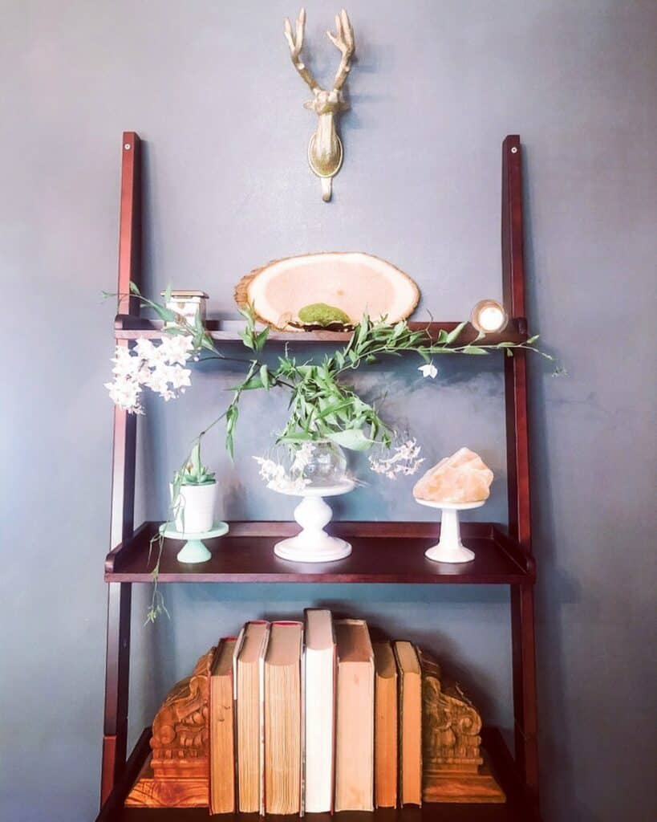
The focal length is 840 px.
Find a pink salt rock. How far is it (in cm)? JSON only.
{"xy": [456, 479], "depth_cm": 107.3}
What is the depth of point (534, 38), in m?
1.203
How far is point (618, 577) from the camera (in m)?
1.198
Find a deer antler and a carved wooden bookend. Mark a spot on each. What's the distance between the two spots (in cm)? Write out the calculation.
Deer antler: pixel (298, 49), depth ~ 113.4 cm
Carved wooden bookend: pixel (178, 746), depth ~ 106.8 cm
Offset across the image ~ 92.1 cm
Depth offset = 113.4 - 106.8 = 6.6 cm
Total distance = sqrt(offset across the image**2 + depth offset**2) = sqrt(92.1**2 + 6.6**2) = 92.3 cm
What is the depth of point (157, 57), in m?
1.204
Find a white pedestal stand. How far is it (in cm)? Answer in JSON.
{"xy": [314, 528], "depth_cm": 109.3}
